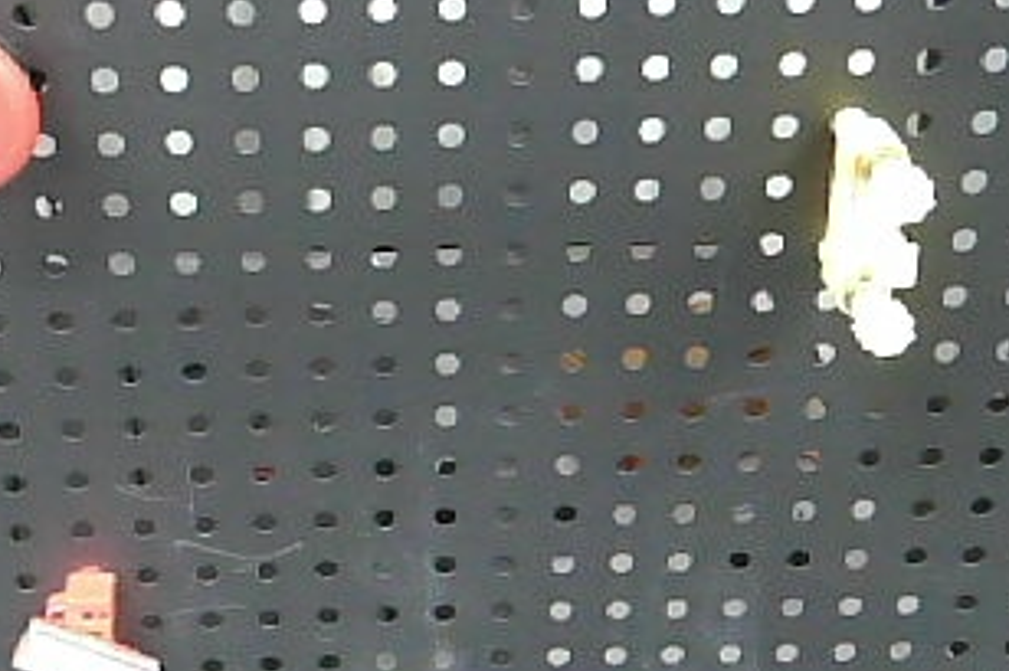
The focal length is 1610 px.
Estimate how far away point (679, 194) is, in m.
0.386
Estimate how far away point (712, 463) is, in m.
0.419
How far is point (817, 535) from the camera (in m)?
0.433
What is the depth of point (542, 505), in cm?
42.4
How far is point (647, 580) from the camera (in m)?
0.435
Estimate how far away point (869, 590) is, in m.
0.441
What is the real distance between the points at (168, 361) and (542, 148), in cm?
10.7
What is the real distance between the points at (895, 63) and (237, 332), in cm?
17.0
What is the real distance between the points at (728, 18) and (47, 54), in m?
0.154
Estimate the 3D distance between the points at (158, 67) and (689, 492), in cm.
17.8
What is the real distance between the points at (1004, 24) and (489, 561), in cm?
18.8
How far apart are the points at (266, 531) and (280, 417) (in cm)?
3.6
